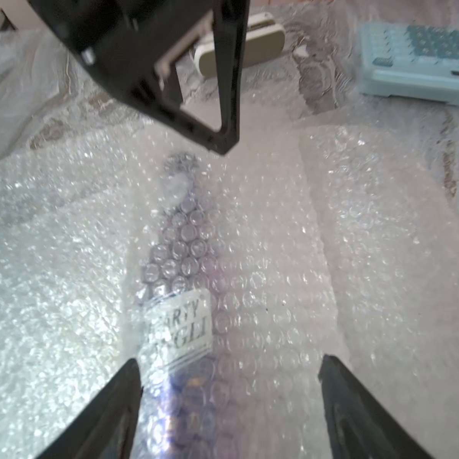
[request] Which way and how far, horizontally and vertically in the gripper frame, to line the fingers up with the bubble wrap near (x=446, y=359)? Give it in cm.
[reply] 13.1 cm to the right; 5.3 cm down
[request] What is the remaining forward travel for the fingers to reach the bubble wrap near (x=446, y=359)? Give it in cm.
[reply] 4.7 cm
